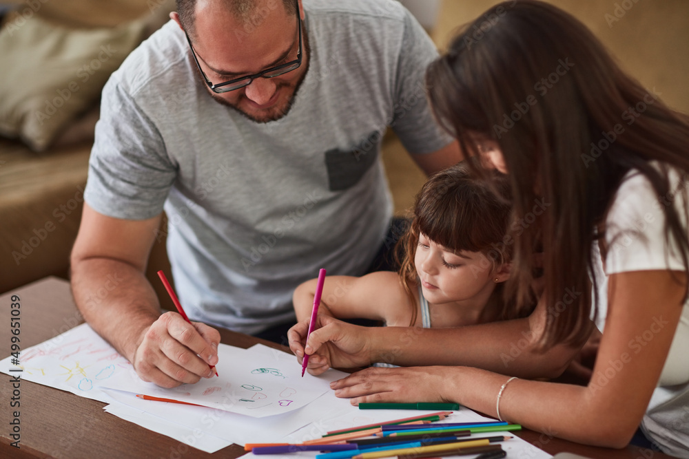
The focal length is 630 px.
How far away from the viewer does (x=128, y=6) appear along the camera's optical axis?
3.09 meters

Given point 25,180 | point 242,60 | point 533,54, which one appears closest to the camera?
point 533,54

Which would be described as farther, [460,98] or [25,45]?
[25,45]

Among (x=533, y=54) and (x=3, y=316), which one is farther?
(x=3, y=316)

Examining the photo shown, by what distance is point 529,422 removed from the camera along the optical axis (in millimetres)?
861

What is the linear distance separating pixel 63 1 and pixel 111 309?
2.42 metres

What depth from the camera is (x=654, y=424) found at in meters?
0.97

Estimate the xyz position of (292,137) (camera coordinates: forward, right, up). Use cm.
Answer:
(137, -11, 20)

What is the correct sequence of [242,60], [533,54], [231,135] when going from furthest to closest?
[231,135] > [242,60] > [533,54]

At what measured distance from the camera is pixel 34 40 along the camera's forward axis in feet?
8.64

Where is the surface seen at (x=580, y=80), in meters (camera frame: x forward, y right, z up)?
(0.76, 0.29, 0.18)

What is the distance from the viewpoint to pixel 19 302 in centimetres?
130

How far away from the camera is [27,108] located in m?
2.46

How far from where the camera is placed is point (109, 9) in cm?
307

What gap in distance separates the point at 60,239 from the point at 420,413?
67.4 inches

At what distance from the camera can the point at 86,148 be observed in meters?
2.58

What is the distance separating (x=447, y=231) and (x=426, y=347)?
0.63ft

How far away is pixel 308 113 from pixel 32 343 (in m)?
0.71

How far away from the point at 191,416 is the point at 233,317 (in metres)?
0.61

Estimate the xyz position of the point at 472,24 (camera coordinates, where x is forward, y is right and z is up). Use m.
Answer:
(0.82, 0.17, 0.27)

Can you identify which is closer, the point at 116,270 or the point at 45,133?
the point at 116,270

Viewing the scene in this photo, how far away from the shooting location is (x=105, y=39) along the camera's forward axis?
8.38 feet

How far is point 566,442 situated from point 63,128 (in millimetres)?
2289
